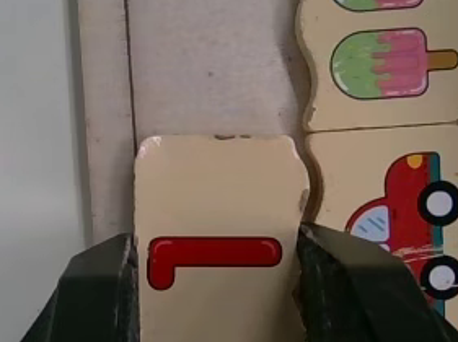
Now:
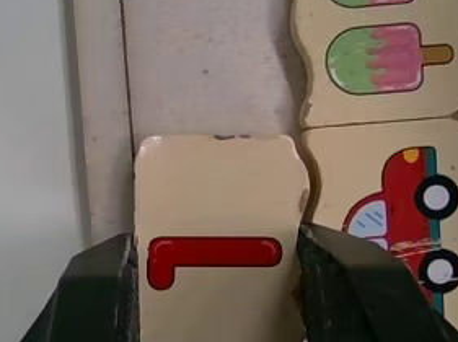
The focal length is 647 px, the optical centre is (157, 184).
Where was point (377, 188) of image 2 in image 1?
[380, 193]
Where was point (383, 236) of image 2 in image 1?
[385, 242]
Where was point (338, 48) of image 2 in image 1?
[343, 51]
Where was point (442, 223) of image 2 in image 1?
[445, 230]
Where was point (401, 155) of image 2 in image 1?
[405, 160]
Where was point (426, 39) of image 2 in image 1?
[431, 45]
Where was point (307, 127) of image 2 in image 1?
[310, 131]
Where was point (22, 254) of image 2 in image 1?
[23, 254]
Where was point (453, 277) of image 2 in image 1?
[455, 284]
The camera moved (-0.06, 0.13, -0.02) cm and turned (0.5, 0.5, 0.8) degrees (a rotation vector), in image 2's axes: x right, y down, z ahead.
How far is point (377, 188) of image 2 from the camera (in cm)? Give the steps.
Match in image 1: (380, 193)
Lens distortion: small
Without the rotation = (380, 193) rotated by (-0.5, -0.5, -0.8) degrees = (374, 196)
Parallax in y = 196 - 188 = 8 px, too small to triangulate
Estimated depth ≈ 10.5 cm
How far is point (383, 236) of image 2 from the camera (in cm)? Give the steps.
Match in image 1: (385, 242)
Lens distortion: small
Without the rotation = (385, 242) rotated by (-0.5, -0.5, -0.8) degrees = (380, 244)
Parallax in y = 244 - 236 = 8 px, too small to triangulate
Estimated depth ≈ 10.5 cm
